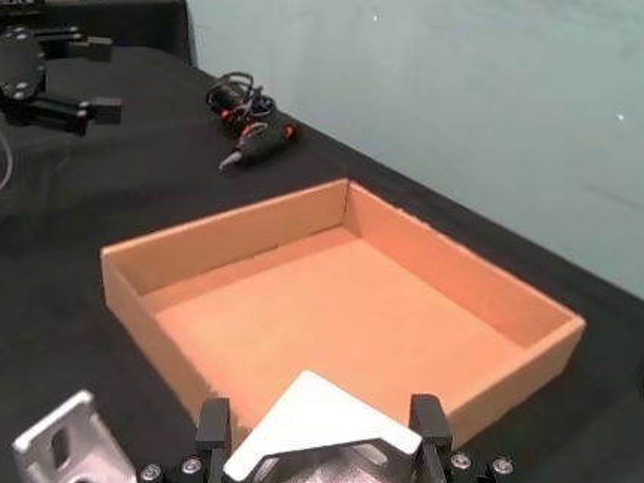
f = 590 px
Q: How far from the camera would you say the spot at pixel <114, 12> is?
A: 1215 mm
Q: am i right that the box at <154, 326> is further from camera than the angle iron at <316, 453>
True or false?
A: true
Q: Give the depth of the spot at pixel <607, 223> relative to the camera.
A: 732 mm
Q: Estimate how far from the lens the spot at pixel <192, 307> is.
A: 371 mm
